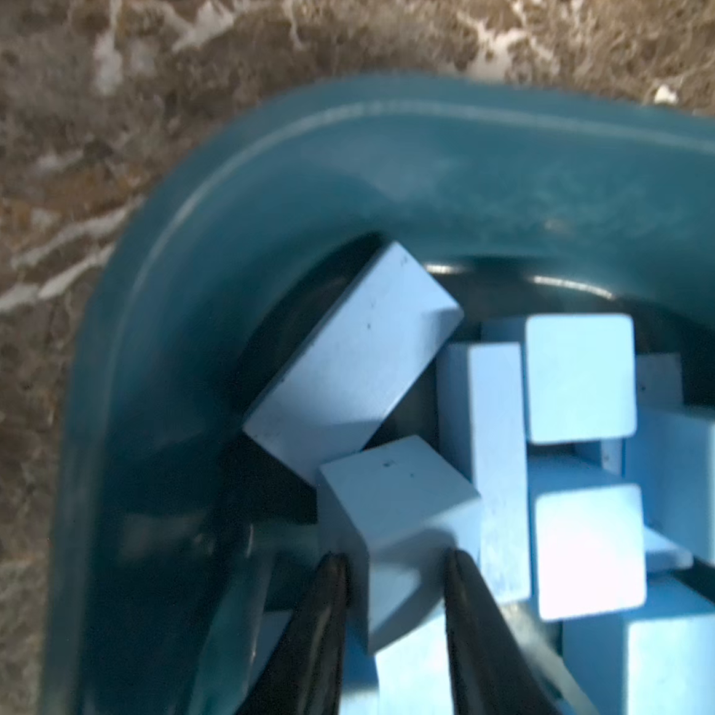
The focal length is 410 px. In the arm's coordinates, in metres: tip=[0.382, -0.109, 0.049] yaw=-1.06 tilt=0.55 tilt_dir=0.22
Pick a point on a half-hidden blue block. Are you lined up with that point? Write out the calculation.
Half-hidden blue block: pixel (396, 487)
Spot straight below the gripper: (389, 568)
Offset right in the picture ≈ 0.003 m
Offset up in the picture ≈ 0.017 m
Picture right, in the arm's axes = (cos(yaw), sin(yaw)) = (cos(-1.06), sin(-1.06)) = (0.489, -0.872)
Picture up, in the arm's axes = (-sin(yaw), cos(yaw)) = (0.872, 0.489)
Move = offset right × picture right + offset up × picture up = 0.003 × (0.489, -0.872) + 0.017 × (0.872, 0.489) = (0.016, 0.006) m
Target = tip + move = (0.382, -0.109) + (0.016, 0.006) = (0.398, -0.103) m
Length of the move = √(0.016² + 0.006²) = 0.017 m
Lined up (within 0.02 m)? 0.017 < 0.02, so yes
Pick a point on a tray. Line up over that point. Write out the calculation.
Tray: pixel (448, 169)
Spot straight below the gripper: (389, 568)
Offset right in the picture ≈ 0.009 m
Offset up in the picture ≈ 0.080 m
Picture right, in the arm's axes = (cos(yaw), sin(yaw)) = (cos(-1.06), sin(-1.06)) = (0.489, -0.872)
Picture up, in the arm's axes = (-sin(yaw), cos(yaw)) = (0.872, 0.489)
Move = offset right × picture right + offset up × picture up = 0.009 × (0.489, -0.872) + 0.080 × (0.872, 0.489) = (0.074, 0.031) m
Target = tip + move = (0.382, -0.109) + (0.074, 0.031) = (0.456, -0.078) m
Length of the move = √(0.074² + 0.031²) = 0.080 m
Lined up to begin with (within 0.02 m)? 0.080 ≥ 0.02, so no
